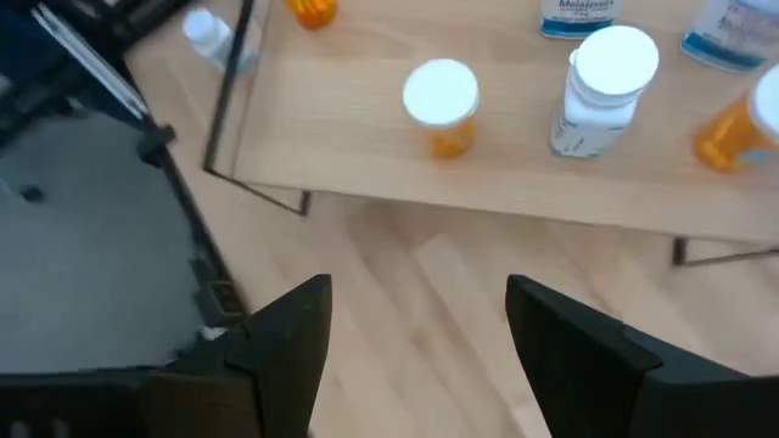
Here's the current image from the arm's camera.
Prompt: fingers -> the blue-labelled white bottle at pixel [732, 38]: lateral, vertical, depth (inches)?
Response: Right 7.9 inches; up 3.0 inches; forward 6.7 inches

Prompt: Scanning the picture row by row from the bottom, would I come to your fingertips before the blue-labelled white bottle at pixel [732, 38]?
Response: Yes

